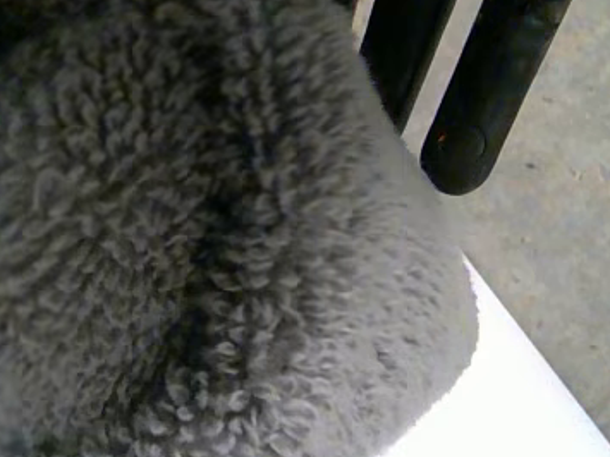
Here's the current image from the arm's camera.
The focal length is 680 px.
[request] Estimate the real-world distance between pixel column 600, row 351 and pixel column 511, row 277. (Unit: cm)
[reply] about 9.6 centimeters
[request] Roughly how far is pixel column 590, row 420 from pixel column 516, row 437 in the actual scene? (Unit: cm)
[reply] about 26.8 centimeters
[request] Estimate the camera's range to pixel column 506, row 438. (Unit: cm)
[reply] about 34.0 centimeters
[request] Any idea how far pixel column 506, row 438 is from pixel column 561, row 69? (Unit: cm)
[reply] about 43.3 centimeters
[request] What's the depth to pixel column 600, row 351? (Unit: cm)
[reply] about 59.3 centimeters
[request] What's the z-distance of pixel column 511, row 277 from the camera? (Unit: cm)
[reply] about 64.4 centimeters
